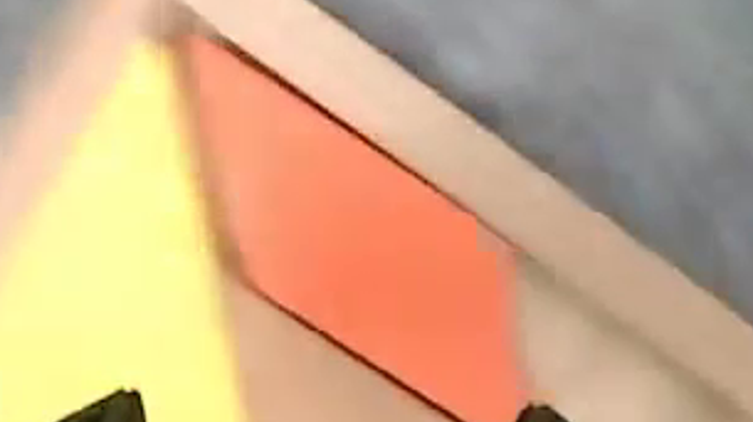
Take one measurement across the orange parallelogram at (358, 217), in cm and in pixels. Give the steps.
Real span: about 2.6 cm
Edge pixels: (293, 314), (396, 163)
Span in the image = sqrt((396 - 293)^2 + (314 - 163)^2) = 183 px
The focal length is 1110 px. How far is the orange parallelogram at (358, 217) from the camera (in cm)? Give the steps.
Distance from the camera = focal length * real span / span in the image = 1110 * 2.6 / 183 = 15.8 cm
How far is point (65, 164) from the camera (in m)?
0.15
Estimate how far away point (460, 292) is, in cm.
15.7
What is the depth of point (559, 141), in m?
0.16
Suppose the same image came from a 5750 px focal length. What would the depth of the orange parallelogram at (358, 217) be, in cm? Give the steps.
Distance from the camera = focal length * real span / span in the image = 5750 * 2.6 / 183 = 81.7 cm
